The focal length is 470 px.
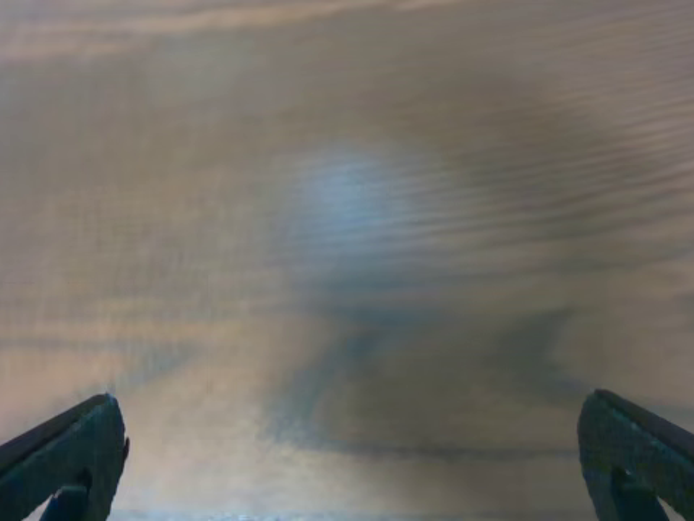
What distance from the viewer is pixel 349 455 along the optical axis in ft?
0.58

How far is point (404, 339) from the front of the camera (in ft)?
0.63

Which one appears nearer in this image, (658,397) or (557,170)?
(658,397)

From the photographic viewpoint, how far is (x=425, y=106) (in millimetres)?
233

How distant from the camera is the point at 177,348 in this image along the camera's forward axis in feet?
0.65

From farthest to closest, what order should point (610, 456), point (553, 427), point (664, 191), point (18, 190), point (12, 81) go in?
1. point (12, 81)
2. point (18, 190)
3. point (664, 191)
4. point (553, 427)
5. point (610, 456)

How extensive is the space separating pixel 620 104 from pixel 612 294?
98 mm

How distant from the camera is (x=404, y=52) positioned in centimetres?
24.7

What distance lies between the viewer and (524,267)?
19.9 cm

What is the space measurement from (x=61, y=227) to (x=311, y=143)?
0.13m

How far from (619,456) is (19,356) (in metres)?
0.23

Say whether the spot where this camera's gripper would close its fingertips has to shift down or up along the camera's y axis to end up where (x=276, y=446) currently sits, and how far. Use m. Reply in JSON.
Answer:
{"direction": "down", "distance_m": 0.037}

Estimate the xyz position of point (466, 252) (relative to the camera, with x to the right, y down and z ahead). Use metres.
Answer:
(0.052, -0.003, 0.204)

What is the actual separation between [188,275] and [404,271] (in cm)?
9.6

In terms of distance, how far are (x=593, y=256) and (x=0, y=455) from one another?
205 mm

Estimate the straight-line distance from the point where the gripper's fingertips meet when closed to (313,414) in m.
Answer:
0.09

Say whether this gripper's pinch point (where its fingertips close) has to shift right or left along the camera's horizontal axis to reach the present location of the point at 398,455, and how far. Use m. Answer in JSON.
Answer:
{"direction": "right", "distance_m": 0.020}

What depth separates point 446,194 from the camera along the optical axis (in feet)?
0.70

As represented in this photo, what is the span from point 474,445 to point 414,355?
1.56 inches

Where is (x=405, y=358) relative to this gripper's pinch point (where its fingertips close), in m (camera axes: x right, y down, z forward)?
(0.025, 0.005, 0.094)

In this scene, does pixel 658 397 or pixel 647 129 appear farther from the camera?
pixel 647 129

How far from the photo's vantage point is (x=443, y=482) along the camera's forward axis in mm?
171

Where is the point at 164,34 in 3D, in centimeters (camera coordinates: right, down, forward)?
(-10.5, -12.9, 26.5)

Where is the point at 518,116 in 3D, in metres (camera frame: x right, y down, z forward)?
(0.083, -0.070, 0.227)

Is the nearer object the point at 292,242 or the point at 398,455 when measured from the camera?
the point at 398,455

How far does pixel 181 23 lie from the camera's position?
0.875 ft

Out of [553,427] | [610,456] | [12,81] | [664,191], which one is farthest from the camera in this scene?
[12,81]
